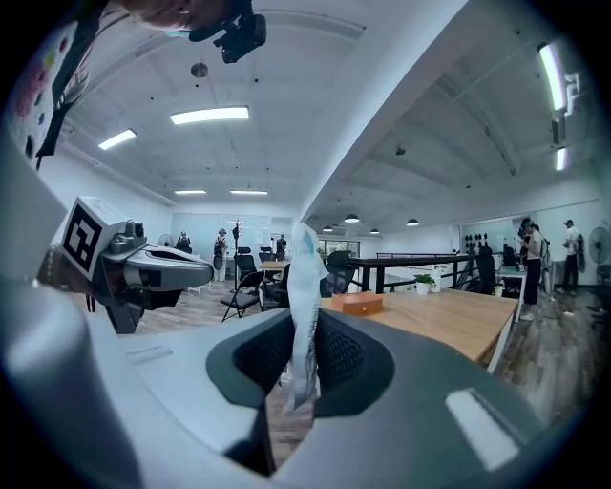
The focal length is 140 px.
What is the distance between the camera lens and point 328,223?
275.34 inches

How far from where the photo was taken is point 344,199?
599.6 centimetres

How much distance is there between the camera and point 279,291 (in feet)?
4.68

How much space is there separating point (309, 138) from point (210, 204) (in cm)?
469.7

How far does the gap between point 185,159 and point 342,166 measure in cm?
499.8

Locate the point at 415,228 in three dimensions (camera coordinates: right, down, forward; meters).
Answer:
(4.977, -0.483, 5.635)

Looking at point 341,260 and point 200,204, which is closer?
point 341,260

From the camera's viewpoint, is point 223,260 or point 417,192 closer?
point 223,260

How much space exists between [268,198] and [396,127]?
5011 mm

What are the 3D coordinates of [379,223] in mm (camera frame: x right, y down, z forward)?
(3597, -806, 6629)

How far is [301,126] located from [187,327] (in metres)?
4.19

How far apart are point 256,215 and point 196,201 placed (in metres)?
2.73

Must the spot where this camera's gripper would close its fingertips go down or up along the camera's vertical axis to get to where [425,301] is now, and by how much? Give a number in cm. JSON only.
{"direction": "down", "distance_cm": 36.2}

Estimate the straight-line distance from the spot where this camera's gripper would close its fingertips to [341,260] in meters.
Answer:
1.25

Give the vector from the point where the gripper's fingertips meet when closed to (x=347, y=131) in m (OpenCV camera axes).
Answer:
(0.490, -1.343, 1.342)

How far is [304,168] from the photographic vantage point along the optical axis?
174.20 inches

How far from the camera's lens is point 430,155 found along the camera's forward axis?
2.87 metres

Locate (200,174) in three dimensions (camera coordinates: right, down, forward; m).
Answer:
(-4.001, -2.467, 4.463)

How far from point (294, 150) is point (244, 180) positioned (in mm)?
2584

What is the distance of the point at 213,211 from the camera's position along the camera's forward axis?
5.23 metres

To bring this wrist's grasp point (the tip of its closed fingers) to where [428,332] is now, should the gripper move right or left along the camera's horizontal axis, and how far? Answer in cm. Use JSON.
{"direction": "right", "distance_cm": 50.4}

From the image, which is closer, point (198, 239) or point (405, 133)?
point (405, 133)

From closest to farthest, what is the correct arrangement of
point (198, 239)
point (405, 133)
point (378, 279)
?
point (378, 279) → point (405, 133) → point (198, 239)

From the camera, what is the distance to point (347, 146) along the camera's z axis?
4.730 ft

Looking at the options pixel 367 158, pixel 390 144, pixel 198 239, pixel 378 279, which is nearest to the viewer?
pixel 378 279

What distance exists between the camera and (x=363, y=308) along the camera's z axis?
677mm

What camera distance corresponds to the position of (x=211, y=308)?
2.08 meters
